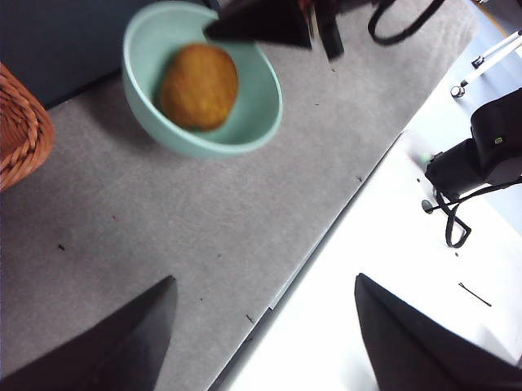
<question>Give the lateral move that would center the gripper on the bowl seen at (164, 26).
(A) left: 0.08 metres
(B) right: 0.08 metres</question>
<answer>(A)</answer>
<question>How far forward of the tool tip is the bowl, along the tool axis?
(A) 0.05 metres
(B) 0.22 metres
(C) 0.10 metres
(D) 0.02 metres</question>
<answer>(B)</answer>
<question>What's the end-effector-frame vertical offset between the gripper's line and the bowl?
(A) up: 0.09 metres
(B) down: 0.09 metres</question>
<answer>(A)</answer>
